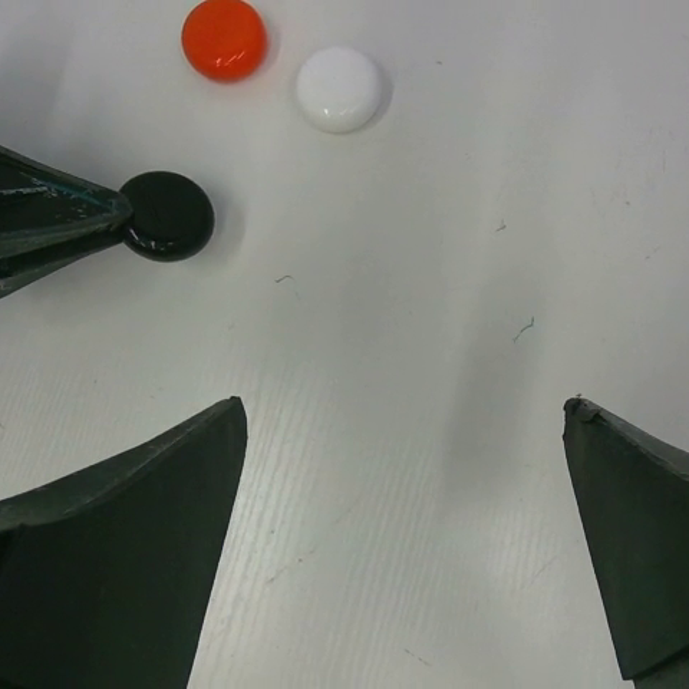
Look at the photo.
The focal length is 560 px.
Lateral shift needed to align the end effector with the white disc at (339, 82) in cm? 3.7 centimetres left
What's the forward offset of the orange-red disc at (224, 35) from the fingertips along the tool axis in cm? 25.8 centimetres
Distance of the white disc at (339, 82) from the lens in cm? 31.2 centimetres
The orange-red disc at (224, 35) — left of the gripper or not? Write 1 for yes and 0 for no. 1
